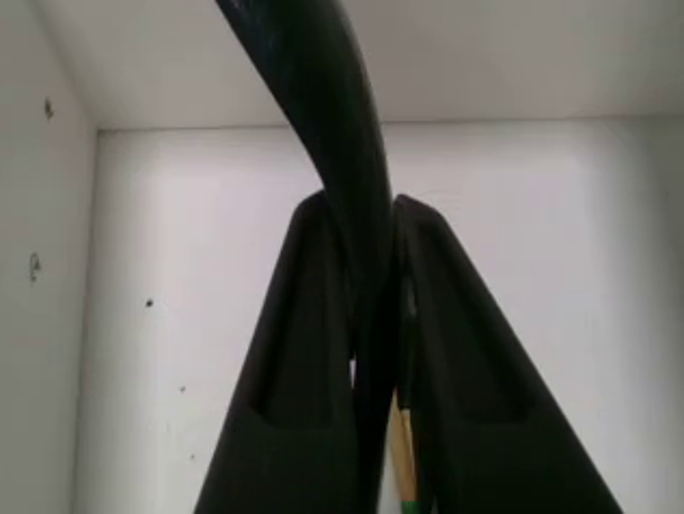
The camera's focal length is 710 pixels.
- point (581, 279) distance from viewpoint: 0.301 m
- depth to point (678, 350): 0.291 m
- sensor-to-point (616, 156) distance: 0.318 m
- depth reading for point (93, 458): 0.282 m
- direct distance point (616, 156)–point (93, 458): 0.259 m
- camera depth of point (659, 266): 0.302 m
